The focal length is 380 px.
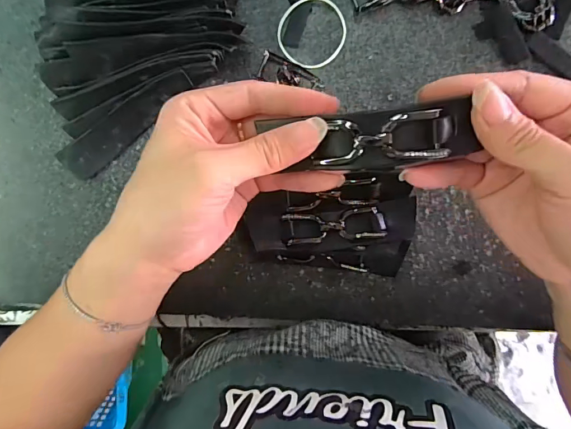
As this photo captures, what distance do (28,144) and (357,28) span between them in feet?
0.845

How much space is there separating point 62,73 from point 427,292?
30.3cm

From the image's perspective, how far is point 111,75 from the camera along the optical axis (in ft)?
0.811

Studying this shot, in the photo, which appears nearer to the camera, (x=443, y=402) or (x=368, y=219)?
(x=443, y=402)

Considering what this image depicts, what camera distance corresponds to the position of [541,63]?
0.854 ft

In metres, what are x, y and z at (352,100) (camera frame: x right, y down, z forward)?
(0.047, -0.082, 0.272)

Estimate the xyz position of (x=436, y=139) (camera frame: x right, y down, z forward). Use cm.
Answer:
(7.1, -3.6, 18.4)

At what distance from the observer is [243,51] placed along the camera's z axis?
0.873ft

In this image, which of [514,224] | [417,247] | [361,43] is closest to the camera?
[514,224]

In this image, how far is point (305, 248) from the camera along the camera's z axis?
10.97 inches

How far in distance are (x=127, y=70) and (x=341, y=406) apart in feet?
0.781

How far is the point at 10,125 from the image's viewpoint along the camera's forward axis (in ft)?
0.907

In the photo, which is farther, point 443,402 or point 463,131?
point 443,402

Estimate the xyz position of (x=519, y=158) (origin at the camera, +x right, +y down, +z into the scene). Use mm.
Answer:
(105, -26, 180)

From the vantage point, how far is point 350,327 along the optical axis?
29.1cm

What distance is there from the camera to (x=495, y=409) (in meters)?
0.268

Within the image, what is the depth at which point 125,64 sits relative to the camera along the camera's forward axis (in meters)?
0.243

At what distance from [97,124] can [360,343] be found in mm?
243

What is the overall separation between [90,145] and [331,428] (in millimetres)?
235

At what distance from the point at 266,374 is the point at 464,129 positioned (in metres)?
0.166

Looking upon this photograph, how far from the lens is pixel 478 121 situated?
0.590 feet

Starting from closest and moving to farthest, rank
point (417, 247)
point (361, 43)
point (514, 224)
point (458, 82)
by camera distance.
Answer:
point (458, 82), point (514, 224), point (361, 43), point (417, 247)
